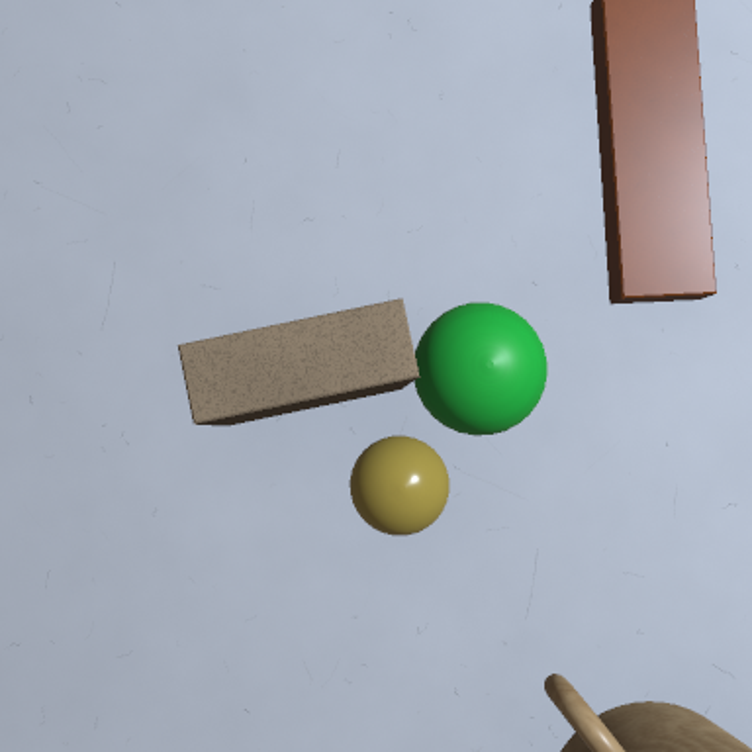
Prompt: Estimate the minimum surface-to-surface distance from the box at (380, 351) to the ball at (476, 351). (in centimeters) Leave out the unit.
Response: 0.4

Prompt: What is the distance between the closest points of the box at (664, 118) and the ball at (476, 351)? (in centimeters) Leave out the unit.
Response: 4.3

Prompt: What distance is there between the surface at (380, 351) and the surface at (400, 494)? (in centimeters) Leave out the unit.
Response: 8.0

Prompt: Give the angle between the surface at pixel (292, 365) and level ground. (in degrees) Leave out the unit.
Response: 0

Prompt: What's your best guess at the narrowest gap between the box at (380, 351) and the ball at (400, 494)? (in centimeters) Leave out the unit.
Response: 1.9

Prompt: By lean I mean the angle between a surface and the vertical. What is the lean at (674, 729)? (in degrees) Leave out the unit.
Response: 1

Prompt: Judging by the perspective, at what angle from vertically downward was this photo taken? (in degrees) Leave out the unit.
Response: 4

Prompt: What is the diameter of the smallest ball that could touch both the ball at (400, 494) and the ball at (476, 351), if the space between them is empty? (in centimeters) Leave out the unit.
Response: 1.1

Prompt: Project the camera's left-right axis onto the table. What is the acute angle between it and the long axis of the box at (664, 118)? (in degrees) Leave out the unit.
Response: 87

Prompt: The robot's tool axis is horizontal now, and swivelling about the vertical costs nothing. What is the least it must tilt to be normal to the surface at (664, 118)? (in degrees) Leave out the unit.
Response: 90

